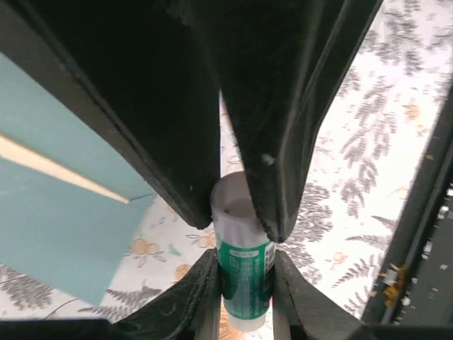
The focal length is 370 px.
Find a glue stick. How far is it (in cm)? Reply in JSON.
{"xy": [246, 249], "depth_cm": 11.0}
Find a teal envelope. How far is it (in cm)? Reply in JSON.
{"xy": [46, 227], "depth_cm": 28.9}
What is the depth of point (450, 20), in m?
0.271
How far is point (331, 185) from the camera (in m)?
0.294
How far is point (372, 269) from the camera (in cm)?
31.3
